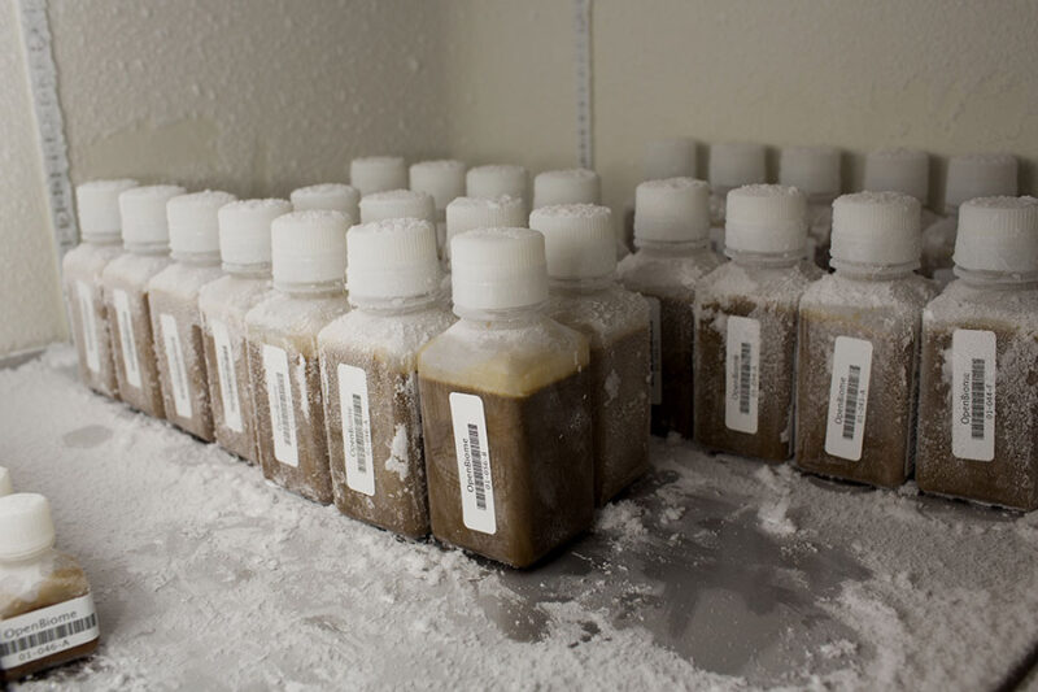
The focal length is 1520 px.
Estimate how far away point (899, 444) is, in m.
0.72
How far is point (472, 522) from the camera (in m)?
0.68
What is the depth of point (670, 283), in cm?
78.4
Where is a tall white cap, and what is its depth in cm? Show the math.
Position in the image: (498, 269)
Endpoints: (454, 270), (546, 268)
Span in the image = √((546 − 454)² + (270 − 268)²) = 92 px
Actual span ≈ 4.0 cm
Depth = focal length × actual span / span in the image = 1520 × 4.0 / 92 = 66.1 cm
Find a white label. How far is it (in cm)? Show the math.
Position in the image: (474, 462)
Endpoints: (463, 394), (483, 532)
Span in the image = √((483 − 463)² + (532 − 394)²) = 139 px
Actual span ≈ 6.2 cm
Depth = focal length × actual span / span in the image = 1520 × 6.2 / 139 = 67.8 cm
